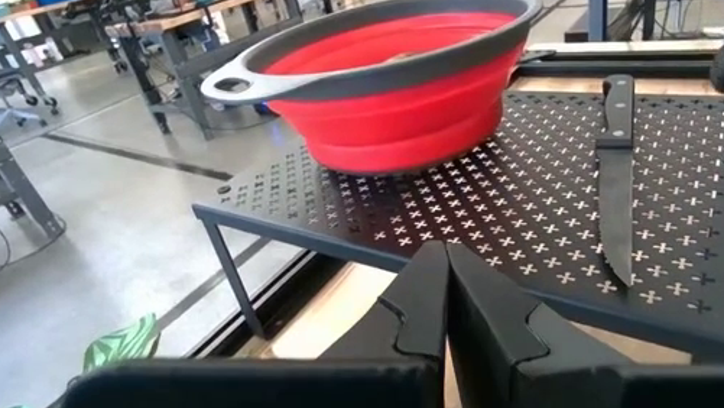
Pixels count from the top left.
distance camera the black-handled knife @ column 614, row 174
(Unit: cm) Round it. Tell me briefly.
From the viewpoint of this photo, the black-handled knife @ column 614, row 174 is 23 cm away.
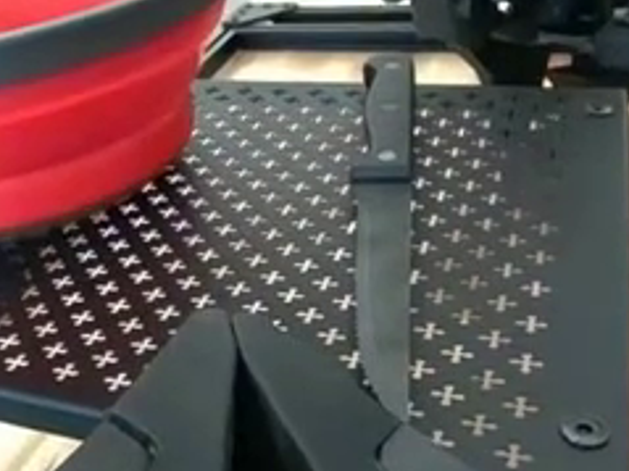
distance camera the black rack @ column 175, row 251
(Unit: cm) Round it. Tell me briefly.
From the viewpoint of this photo, the black rack @ column 175, row 251 is 27 cm away.
